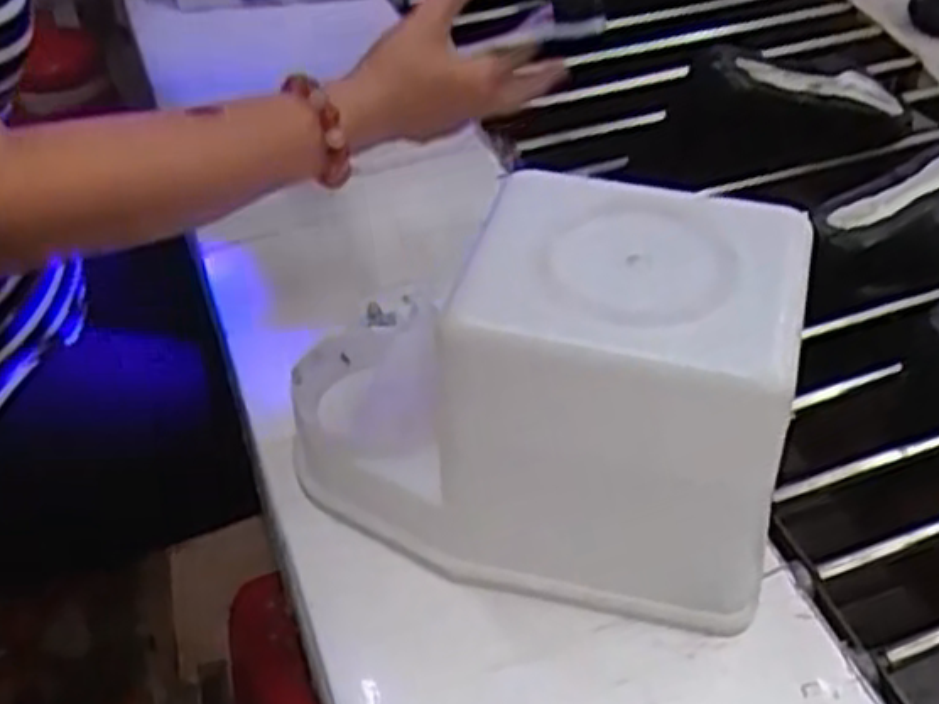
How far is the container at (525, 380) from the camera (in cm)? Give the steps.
Opposite edges: (296, 364), (783, 449)
Actual size ≈ 23.9 cm
Apparent size = √((783 − 296)² + (449 − 364)²) = 494 px
Focal length ≈ 1130 px
Distance from the camera = focal length × actual size / apparent size = 1130 × 23.9 / 494 = 54.7 cm
